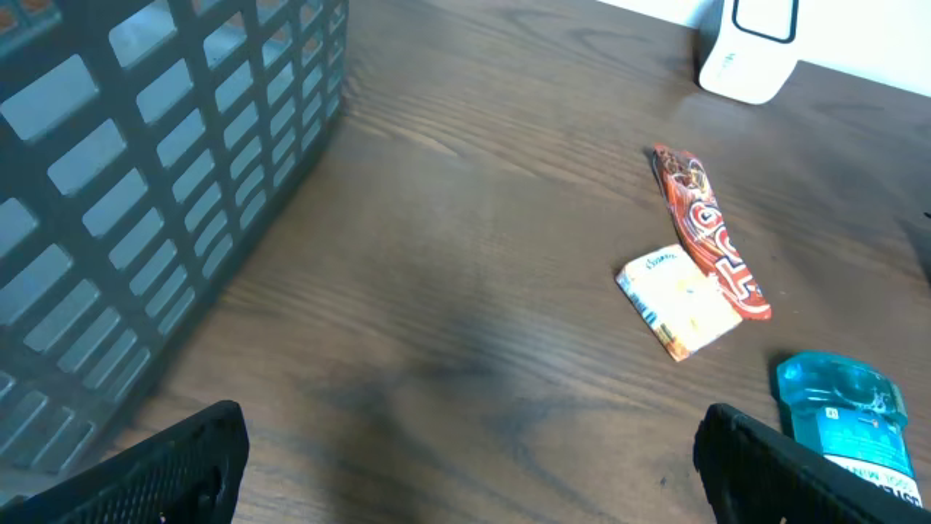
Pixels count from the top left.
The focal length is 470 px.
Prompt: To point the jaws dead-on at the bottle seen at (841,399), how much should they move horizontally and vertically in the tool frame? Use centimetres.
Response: It's 24.7 centimetres right and 14.5 centimetres down in the gripper's frame.

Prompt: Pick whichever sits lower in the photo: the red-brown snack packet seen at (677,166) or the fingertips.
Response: In the photo, the fingertips appear lower than the red-brown snack packet seen at (677,166).

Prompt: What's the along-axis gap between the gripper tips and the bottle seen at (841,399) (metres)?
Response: Approx. 0.168 metres.

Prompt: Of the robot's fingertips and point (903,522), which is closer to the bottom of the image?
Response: Point (903,522) is closer to the bottom edge than the robot's fingertips.

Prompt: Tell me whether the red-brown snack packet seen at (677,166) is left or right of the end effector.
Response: That's right.

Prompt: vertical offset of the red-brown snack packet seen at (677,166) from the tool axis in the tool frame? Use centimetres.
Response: It's 3.4 centimetres down in the gripper's frame.

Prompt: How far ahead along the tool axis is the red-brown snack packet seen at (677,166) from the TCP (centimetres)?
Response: Approximately 34.1 centimetres.

